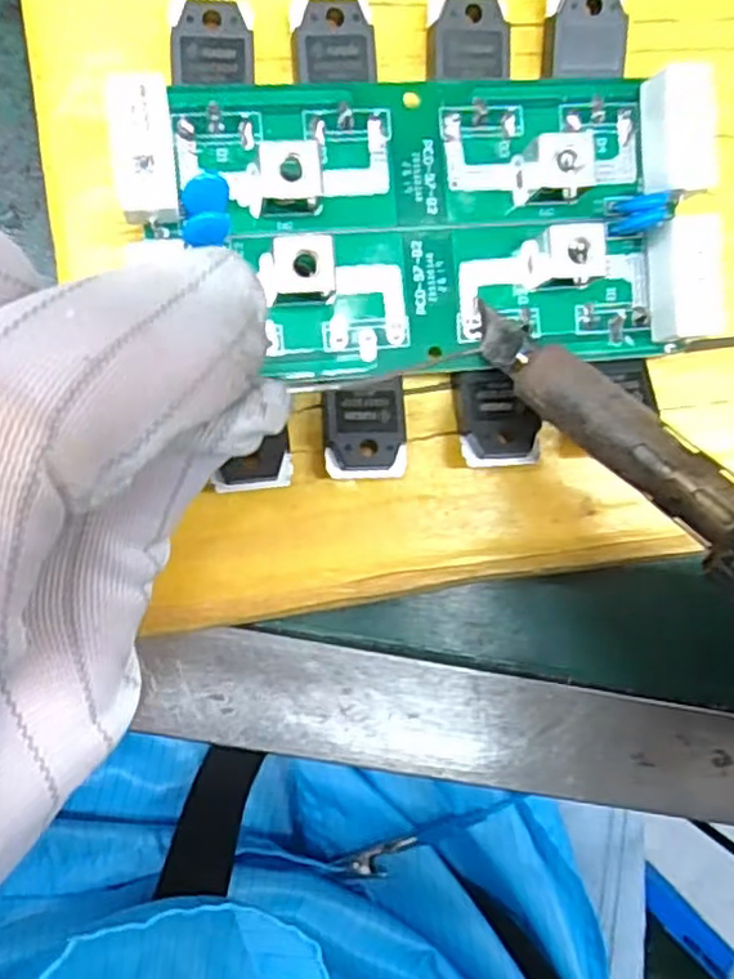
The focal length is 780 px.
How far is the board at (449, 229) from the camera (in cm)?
14.3
